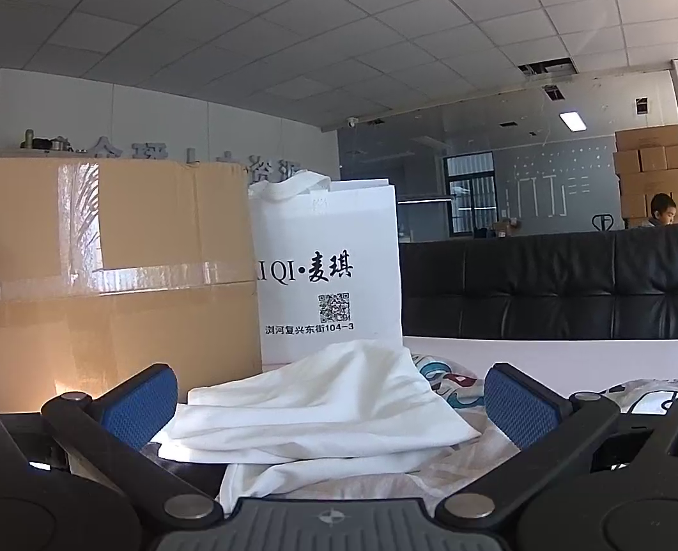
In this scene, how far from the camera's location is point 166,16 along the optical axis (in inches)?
113.27

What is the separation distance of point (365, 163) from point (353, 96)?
145.8 cm

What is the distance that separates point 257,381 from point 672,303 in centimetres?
129.3

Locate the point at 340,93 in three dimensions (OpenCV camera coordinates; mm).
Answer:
(20, -1964, 4902)

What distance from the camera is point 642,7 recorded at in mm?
2723

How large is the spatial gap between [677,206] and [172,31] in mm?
4079

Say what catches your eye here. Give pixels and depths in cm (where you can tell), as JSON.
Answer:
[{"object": "wall lettering", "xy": [190, 154]}, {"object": "cardboard box", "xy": [89, 276], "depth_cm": 42.8}]

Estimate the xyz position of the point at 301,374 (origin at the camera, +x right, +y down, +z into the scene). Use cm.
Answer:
(-3.7, 9.7, 46.2)

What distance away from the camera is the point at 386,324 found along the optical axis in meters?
0.691

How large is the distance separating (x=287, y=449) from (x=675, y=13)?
13.978ft

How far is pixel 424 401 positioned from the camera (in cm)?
37.4

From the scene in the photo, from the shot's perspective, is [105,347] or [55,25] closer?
[105,347]

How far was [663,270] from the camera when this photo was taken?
1.212 m

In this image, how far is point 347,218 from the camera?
0.640 m

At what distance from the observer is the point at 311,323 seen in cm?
68.1

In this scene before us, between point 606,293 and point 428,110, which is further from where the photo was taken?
point 428,110

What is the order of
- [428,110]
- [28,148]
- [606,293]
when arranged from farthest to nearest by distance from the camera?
1. [428,110]
2. [28,148]
3. [606,293]

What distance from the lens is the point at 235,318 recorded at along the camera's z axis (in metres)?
0.533
